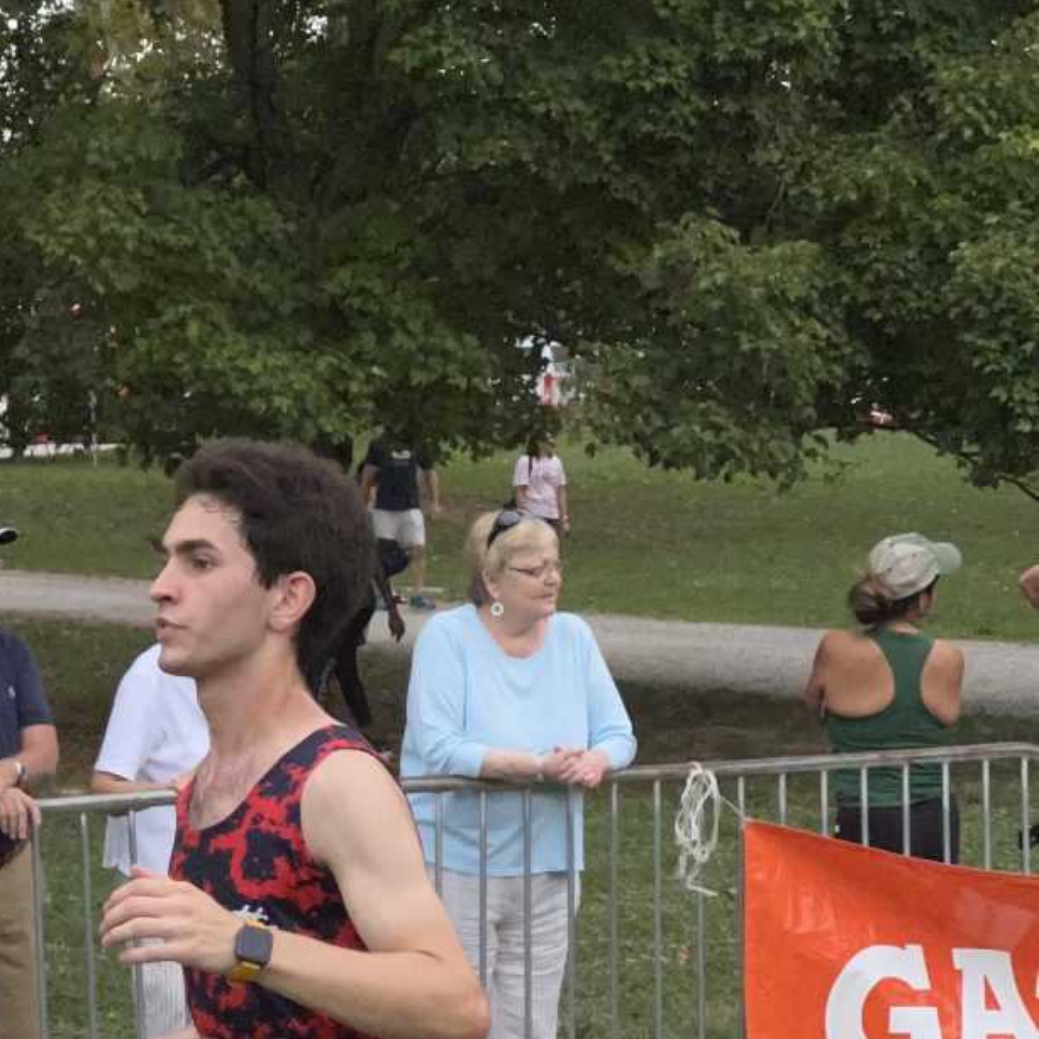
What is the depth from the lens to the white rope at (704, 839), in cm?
771.1
